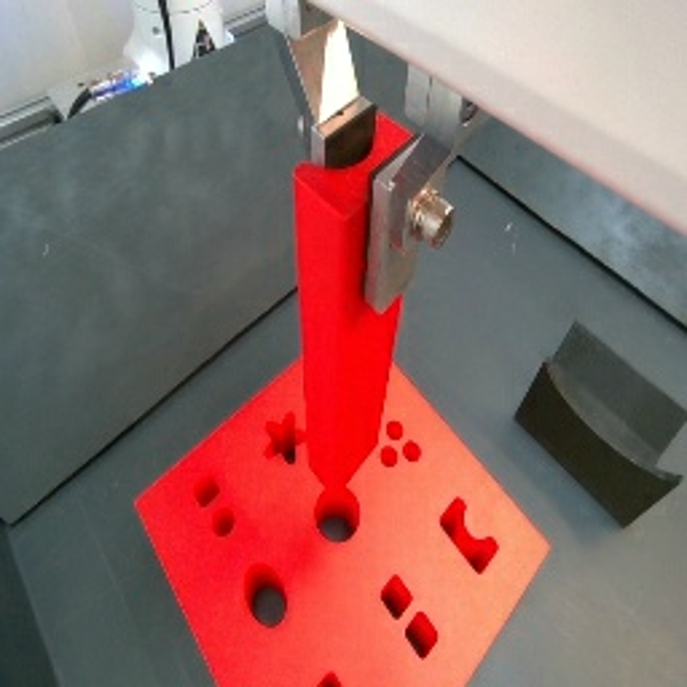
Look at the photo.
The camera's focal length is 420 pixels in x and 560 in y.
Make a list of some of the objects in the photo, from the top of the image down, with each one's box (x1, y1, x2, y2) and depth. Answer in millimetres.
1. black curved block: [515, 325, 687, 526], 417 mm
2. red board with holes: [137, 365, 547, 687], 305 mm

